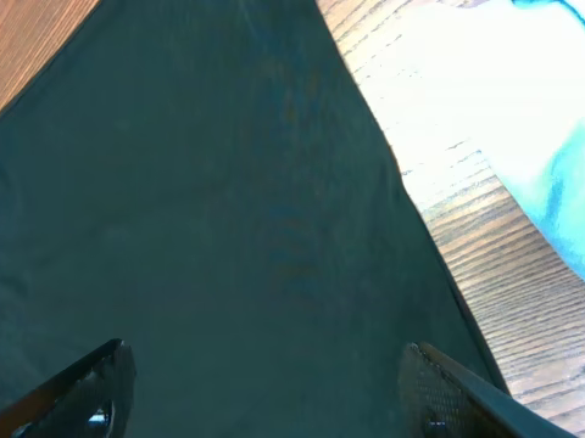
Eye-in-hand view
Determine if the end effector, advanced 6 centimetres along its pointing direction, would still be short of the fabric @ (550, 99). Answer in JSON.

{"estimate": true}

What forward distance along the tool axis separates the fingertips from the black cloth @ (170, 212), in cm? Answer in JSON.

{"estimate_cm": 22.5}

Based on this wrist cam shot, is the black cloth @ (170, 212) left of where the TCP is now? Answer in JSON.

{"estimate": true}

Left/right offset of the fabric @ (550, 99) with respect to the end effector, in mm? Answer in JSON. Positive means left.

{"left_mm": -128}

